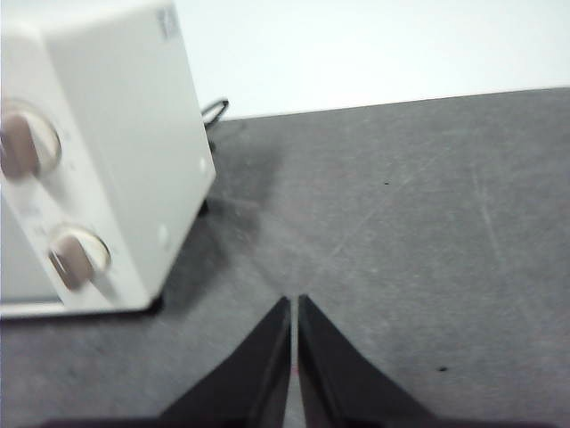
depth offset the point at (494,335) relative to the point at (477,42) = -366 mm
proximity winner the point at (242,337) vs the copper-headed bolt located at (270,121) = copper-headed bolt not visible
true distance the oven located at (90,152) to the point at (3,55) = 58 mm
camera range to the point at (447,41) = 628 mm
